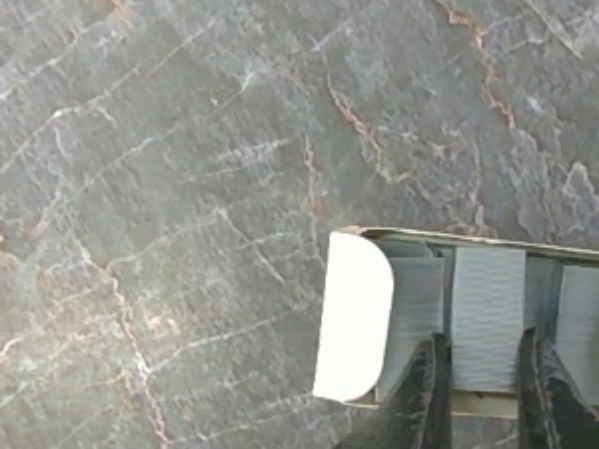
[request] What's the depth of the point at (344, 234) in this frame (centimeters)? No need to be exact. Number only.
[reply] 15
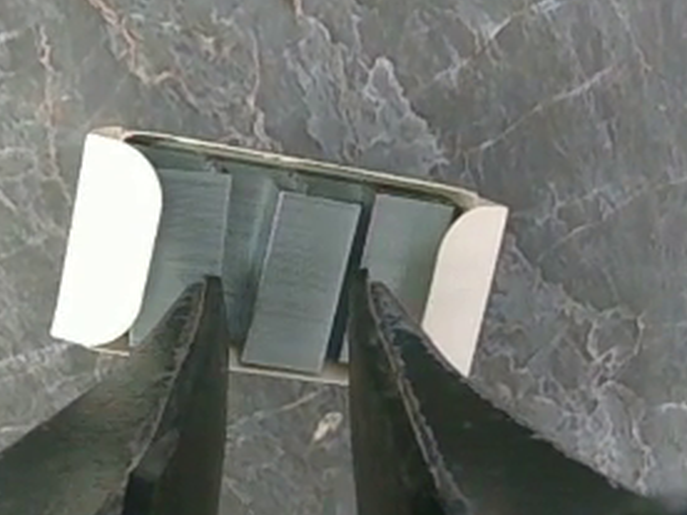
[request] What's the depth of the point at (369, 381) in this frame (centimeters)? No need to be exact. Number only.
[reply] 12
